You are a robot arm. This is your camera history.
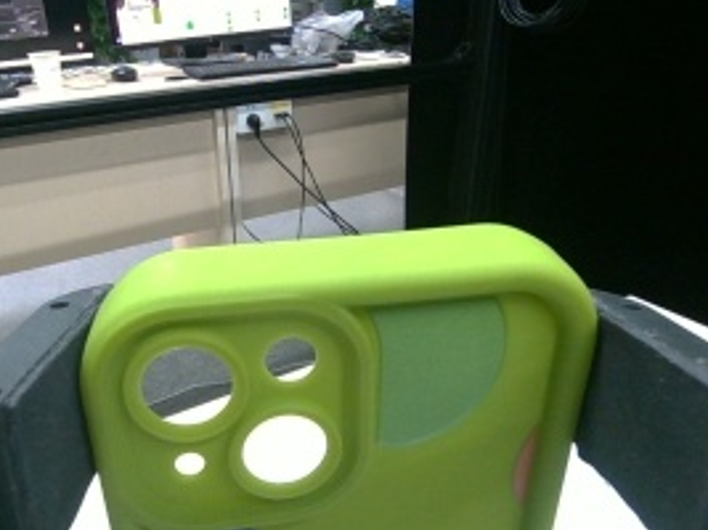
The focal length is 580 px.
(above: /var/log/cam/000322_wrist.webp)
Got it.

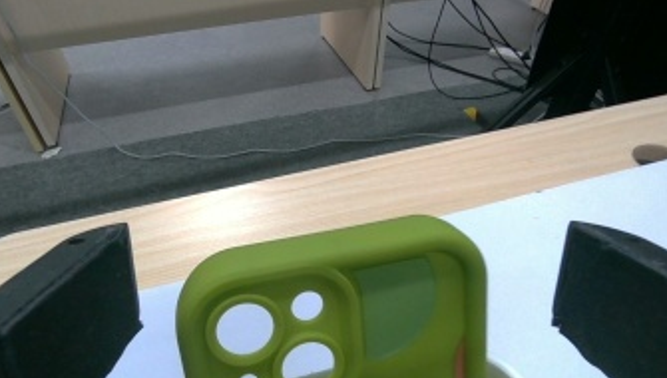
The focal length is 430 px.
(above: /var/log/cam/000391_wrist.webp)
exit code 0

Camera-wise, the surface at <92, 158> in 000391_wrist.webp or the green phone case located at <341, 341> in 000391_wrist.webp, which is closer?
The green phone case located at <341, 341> in 000391_wrist.webp is closest.
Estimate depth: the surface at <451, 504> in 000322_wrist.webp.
It's about 9.8 cm away.
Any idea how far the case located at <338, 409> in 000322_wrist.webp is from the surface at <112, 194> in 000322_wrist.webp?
About 153.9 cm, straight-line.
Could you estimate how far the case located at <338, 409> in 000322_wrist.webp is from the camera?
8.8 cm.
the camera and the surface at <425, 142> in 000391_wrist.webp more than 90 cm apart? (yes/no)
yes
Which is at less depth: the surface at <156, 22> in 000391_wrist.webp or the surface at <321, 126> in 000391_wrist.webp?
The nearer one is the surface at <156, 22> in 000391_wrist.webp.
